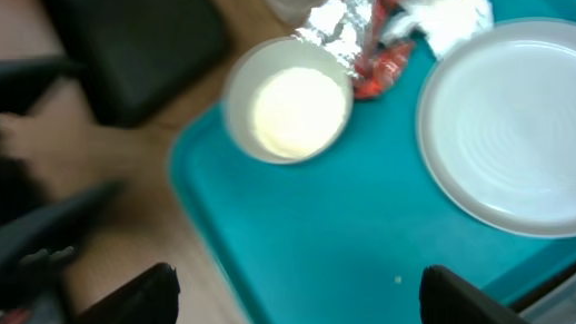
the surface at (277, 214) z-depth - 36.0 cm
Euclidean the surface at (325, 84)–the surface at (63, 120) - 34.3 cm
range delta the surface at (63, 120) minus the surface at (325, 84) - 11.1 cm
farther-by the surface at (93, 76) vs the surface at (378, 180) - 12.3 cm
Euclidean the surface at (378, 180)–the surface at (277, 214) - 10.4 cm
